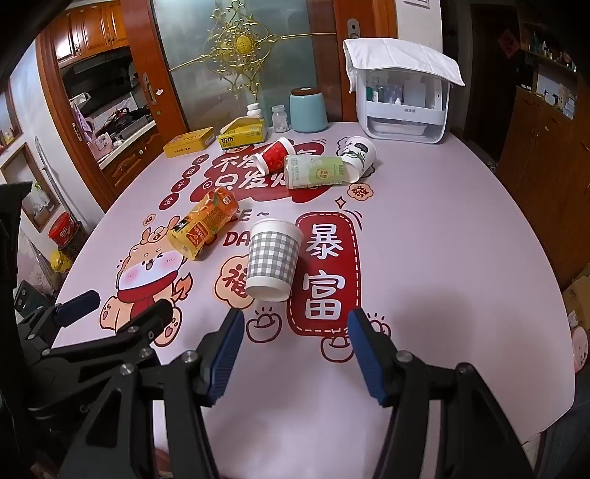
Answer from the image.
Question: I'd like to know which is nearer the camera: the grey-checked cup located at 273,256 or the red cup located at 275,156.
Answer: The grey-checked cup is nearer the lens.

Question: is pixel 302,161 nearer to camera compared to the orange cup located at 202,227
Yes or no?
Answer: no

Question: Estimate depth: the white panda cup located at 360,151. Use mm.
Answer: The camera is 389mm from the white panda cup located at 360,151.

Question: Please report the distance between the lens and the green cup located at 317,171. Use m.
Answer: It's about 0.381m away.

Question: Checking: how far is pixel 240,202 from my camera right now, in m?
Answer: 0.423m or so.

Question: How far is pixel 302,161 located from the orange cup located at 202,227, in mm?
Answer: approx 205mm

